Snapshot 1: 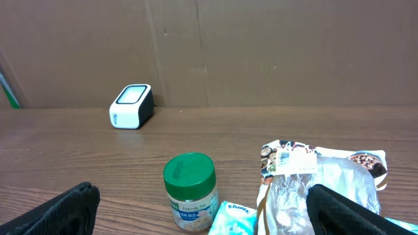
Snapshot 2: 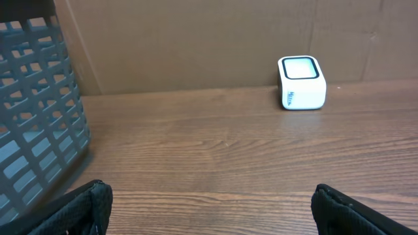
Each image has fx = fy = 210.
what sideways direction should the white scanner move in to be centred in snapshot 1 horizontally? right
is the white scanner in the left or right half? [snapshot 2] right
